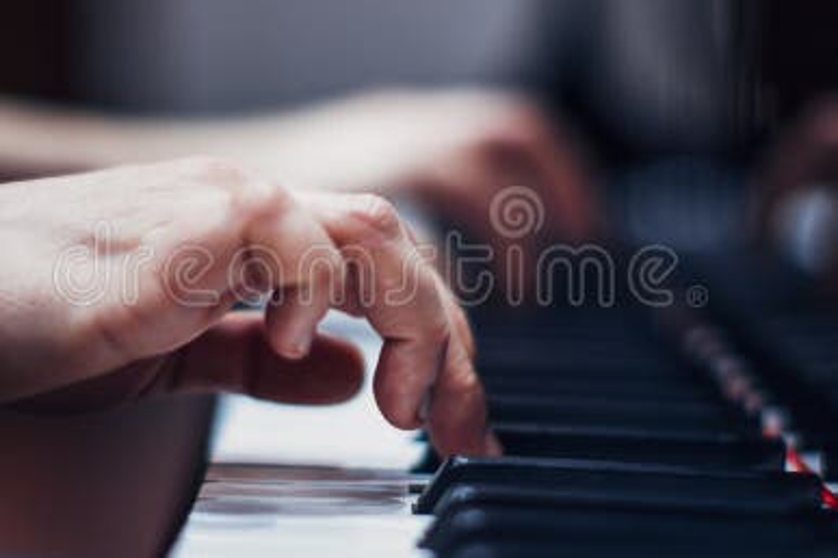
Measured in 3D, the distance from the black piano key seen at column 616, row 479 to point column 20, row 234 is 0.158 metres.
The distance of point column 81, row 340 from point column 245, row 357 is about 0.099 metres.
The estimated depth of point column 245, row 357 from the camera is 0.604 metres.
The black piano key seen at column 616, row 479 appears at a camera distance of 0.520 metres.
From where the picture was taken, point column 81, row 340 is about 0.511 metres away.
Point column 20, row 234 sits 0.519 metres from the camera.
